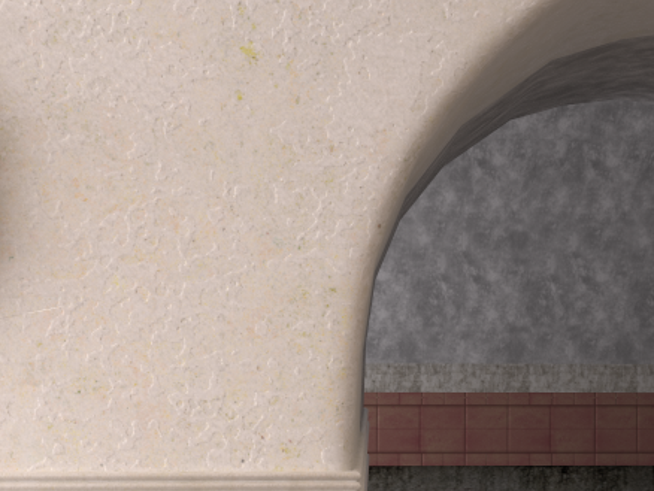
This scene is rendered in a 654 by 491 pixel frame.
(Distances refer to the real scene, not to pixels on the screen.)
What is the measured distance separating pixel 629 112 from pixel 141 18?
26.2 feet

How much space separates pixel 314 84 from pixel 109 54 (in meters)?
0.57

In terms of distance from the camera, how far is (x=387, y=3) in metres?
3.66

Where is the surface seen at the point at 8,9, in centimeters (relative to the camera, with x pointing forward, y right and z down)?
(372, -86, -64)

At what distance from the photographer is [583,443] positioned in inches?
472

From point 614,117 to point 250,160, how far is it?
7.78 metres

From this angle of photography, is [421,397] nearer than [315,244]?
No

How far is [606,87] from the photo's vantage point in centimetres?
655

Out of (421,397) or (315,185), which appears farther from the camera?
(421,397)

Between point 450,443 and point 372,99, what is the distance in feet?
28.3

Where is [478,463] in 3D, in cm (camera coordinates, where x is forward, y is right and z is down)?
(1202, 139, 200)

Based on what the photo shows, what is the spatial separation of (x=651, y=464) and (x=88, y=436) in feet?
29.2

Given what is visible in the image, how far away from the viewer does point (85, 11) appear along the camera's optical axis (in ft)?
12.2

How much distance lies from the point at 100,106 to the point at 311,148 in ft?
1.97

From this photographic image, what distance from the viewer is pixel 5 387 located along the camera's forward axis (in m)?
3.98

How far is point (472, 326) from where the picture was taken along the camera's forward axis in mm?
12045

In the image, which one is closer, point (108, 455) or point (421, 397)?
point (108, 455)

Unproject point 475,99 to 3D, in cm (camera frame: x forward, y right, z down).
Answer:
(468, 53, -52)

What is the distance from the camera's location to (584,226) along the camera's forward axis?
11.8 meters

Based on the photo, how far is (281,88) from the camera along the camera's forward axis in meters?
3.77

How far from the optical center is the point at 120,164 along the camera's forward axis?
386 cm
